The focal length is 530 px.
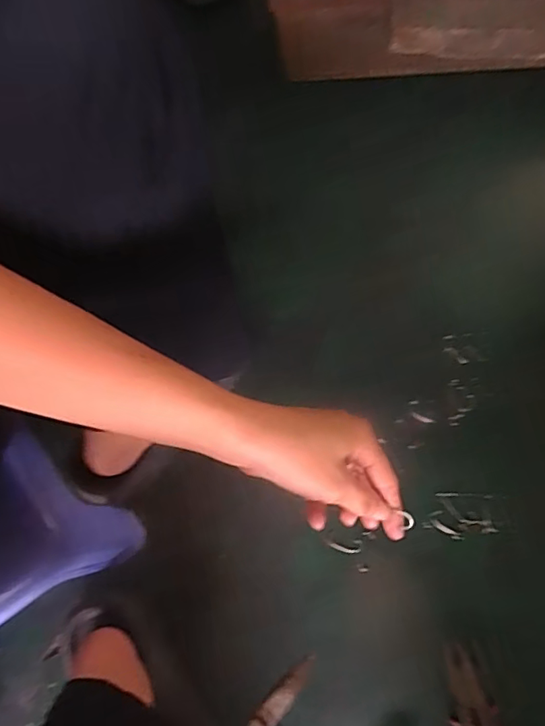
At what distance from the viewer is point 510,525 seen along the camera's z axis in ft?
1.91

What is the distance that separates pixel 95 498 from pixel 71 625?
12.7 centimetres

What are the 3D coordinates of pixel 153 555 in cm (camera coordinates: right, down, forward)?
(-12.5, 21.5, 59.6)

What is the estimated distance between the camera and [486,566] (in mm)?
575

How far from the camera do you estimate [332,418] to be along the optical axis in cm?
32.5

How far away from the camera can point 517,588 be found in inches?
22.33

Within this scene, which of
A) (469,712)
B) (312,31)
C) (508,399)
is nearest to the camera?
(469,712)

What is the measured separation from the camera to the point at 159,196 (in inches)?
13.45

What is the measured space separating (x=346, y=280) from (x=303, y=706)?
1.596 feet

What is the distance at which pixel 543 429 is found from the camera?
601mm

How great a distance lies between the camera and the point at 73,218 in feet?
1.10

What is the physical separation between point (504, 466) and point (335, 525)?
21.1 centimetres

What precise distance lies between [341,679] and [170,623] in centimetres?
19.2

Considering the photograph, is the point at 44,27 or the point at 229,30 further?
the point at 229,30

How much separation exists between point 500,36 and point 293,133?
306mm

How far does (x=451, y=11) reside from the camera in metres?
0.73

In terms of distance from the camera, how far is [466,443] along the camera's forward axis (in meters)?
0.61

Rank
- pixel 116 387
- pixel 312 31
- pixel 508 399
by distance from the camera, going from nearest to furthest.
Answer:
pixel 116 387, pixel 508 399, pixel 312 31

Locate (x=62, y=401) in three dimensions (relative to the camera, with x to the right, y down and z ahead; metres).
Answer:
(-0.114, 0.024, 0.314)

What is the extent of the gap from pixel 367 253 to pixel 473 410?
23.8cm

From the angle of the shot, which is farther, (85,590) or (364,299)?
(364,299)

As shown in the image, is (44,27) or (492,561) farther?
(492,561)

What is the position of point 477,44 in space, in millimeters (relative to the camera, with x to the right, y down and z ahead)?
(281, -426, 711)
